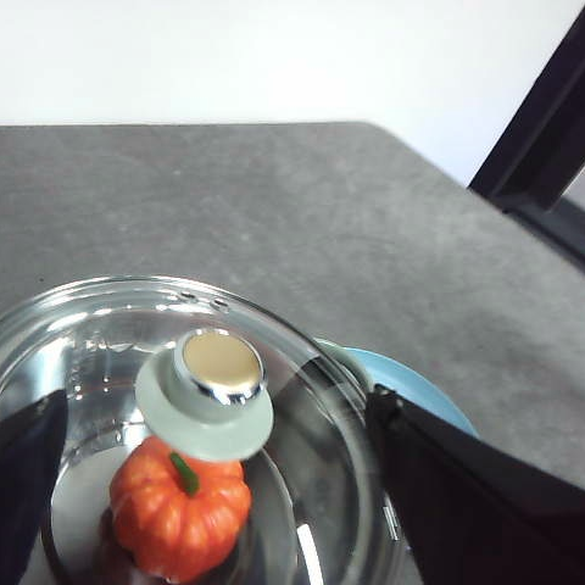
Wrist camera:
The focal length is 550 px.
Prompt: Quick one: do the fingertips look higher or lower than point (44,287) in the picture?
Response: The fingertips are lower in the picture.

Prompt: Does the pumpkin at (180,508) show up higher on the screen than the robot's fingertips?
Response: No.

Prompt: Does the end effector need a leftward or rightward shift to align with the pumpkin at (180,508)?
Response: Should be left.

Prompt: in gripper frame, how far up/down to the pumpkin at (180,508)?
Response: You'd move 14.3 centimetres down.

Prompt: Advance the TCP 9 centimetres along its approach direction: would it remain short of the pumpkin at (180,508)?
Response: Yes.

